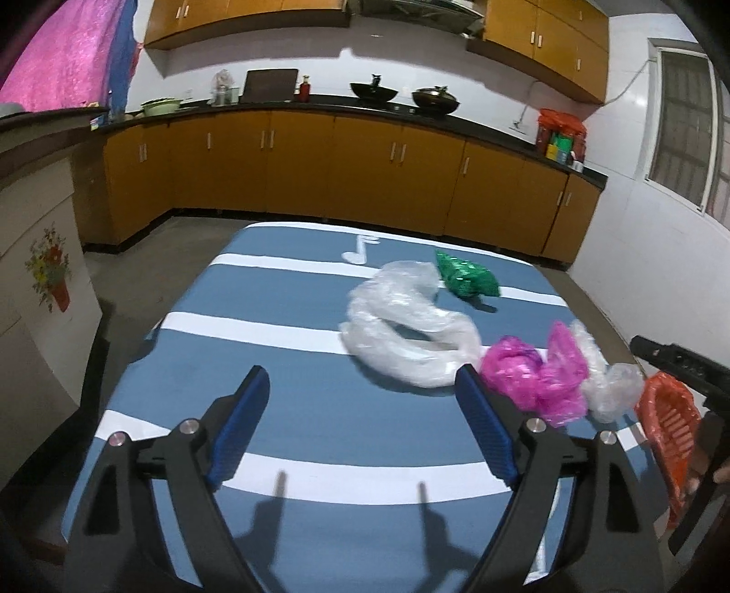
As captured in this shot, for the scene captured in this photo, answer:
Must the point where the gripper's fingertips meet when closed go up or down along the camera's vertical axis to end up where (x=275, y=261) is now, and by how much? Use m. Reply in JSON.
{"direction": "up", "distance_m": 0.084}

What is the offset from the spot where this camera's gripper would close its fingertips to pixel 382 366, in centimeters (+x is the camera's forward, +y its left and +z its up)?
(8.9, -1.5, -2.0)

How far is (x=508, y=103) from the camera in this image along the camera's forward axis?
158.8cm

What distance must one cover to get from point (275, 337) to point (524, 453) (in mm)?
225

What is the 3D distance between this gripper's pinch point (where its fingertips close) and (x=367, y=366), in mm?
109

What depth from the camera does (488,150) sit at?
1.38m

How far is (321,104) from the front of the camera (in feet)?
4.16

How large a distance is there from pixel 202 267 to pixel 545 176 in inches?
82.09

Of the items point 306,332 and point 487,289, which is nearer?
point 306,332

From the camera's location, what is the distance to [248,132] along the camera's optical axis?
1335 millimetres

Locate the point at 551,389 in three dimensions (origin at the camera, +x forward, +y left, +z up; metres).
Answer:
(0.182, -0.152, -0.074)

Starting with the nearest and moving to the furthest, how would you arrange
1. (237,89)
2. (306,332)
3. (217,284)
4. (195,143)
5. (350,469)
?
(350,469) < (306,332) < (217,284) < (195,143) < (237,89)

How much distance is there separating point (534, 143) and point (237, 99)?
237.4cm

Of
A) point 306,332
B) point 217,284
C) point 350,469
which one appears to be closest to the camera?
point 350,469

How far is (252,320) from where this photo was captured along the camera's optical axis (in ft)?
0.85

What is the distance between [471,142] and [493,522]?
170.2 centimetres

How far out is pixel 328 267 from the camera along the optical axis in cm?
36.2

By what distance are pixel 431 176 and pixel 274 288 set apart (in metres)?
1.47

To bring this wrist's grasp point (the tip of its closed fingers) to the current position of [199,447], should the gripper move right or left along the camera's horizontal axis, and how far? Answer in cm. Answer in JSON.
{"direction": "left", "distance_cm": 4.7}

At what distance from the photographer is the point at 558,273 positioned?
1.78 meters

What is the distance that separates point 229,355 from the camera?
21.9 cm

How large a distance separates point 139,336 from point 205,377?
3.052ft

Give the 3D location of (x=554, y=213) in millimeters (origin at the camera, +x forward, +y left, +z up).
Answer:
(1557, -1319, 589)

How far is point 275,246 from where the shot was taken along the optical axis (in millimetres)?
391

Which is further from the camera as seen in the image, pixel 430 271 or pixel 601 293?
pixel 601 293

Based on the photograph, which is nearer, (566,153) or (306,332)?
(306,332)

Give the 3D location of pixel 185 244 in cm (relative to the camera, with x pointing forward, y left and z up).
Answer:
(135.8, 102.9, 30.7)
